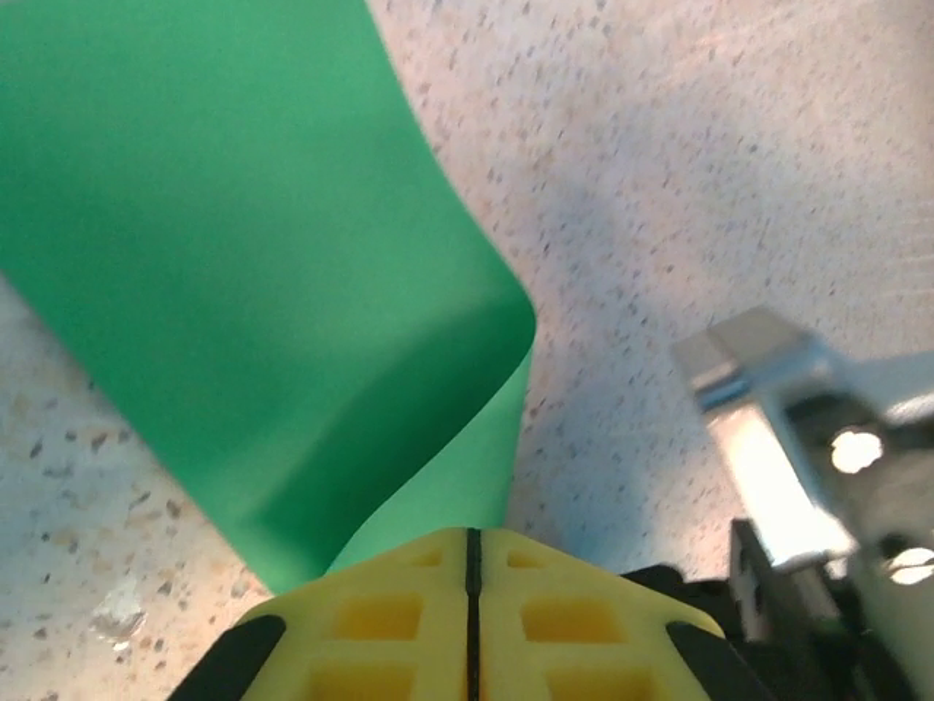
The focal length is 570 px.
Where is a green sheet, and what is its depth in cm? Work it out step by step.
Location: (238, 230)
Opposite edges: (80, 359), (435, 163)
Apparent size = sqrt((435 - 80)^2 + (359 - 163)^2) = 406 px
Actual size ≈ 9.3 cm
Distance = focal length * actual size / apparent size = 570 * 9.3 / 406 = 13.1 cm
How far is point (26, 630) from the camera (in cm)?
9.6
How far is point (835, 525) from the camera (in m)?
0.091
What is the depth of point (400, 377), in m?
0.141
